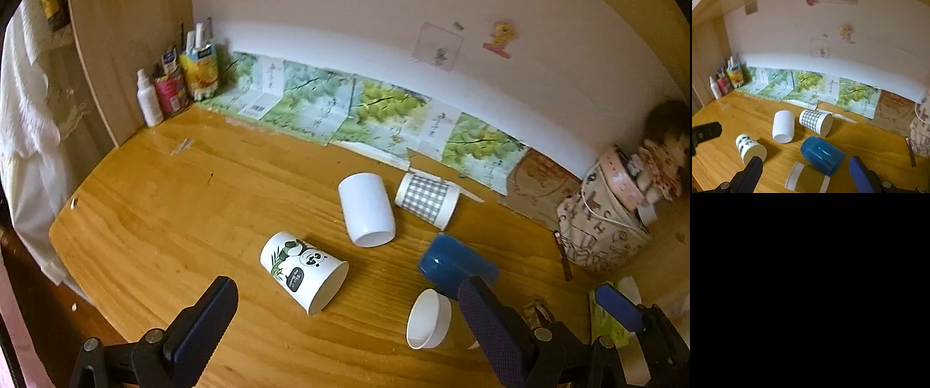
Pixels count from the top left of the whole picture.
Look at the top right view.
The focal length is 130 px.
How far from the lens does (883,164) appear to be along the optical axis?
0.292 meters

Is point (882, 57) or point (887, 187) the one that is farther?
point (882, 57)

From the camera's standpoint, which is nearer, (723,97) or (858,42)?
(858,42)

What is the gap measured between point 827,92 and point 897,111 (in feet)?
0.942

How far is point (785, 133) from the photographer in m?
0.342

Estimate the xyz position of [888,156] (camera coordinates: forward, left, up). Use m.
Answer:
(0.312, -0.230, -0.163)

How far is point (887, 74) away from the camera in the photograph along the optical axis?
38.1cm

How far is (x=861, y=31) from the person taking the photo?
1.155 feet

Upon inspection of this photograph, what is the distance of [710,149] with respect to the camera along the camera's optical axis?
1.133ft

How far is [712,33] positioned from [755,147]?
0.655 meters

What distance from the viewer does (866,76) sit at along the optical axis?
1.391 ft

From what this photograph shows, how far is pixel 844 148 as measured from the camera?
347mm

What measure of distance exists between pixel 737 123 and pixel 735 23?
51.0 cm

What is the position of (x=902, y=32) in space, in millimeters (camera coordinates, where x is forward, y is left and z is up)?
(287, -260, 202)

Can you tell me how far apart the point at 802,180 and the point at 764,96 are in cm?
43.8

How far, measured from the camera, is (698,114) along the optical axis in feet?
1.697

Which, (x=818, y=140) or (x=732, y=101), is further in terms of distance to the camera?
(x=732, y=101)

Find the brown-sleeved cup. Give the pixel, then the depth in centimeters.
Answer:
(807,181), 22.3 centimeters
